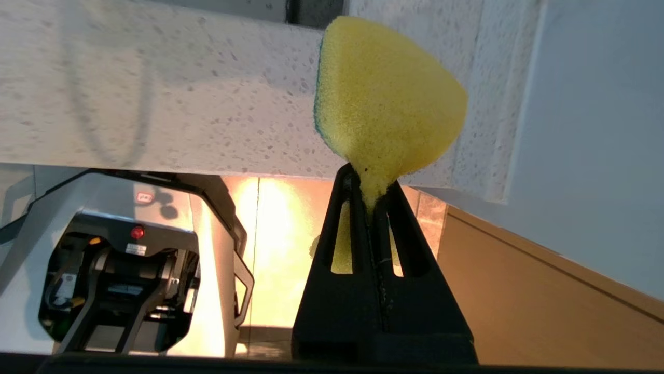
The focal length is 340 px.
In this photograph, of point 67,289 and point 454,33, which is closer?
point 454,33

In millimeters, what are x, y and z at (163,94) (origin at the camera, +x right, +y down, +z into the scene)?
(-106, -59, 207)

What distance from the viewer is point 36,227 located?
0.763 m

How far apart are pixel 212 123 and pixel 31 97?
10.0 cm

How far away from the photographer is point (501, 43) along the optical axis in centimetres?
23.1

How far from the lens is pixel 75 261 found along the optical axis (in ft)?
2.635

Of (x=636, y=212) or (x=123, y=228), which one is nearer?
(x=636, y=212)

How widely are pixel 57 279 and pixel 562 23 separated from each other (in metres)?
1.043

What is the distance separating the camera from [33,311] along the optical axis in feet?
2.541

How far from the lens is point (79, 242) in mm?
802

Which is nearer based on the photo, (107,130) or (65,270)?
(107,130)

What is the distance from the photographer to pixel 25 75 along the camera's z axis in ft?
0.620

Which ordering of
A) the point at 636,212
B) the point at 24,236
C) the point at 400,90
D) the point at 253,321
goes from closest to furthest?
the point at 400,90
the point at 636,212
the point at 24,236
the point at 253,321

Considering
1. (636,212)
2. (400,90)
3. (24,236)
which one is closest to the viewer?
(400,90)

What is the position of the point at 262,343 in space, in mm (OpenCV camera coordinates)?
(-258, 559, 1207)

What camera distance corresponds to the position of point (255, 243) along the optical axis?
1167 millimetres

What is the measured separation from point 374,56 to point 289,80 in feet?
0.406

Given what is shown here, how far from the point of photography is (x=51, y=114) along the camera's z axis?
195 millimetres

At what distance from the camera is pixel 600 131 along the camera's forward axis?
188mm

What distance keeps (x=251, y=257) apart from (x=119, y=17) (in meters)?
1.042

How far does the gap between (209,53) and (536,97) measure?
0.218m

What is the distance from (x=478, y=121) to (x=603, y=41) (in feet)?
0.268

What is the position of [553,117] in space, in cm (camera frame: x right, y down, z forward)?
(14.3, -4.6, 21.4)
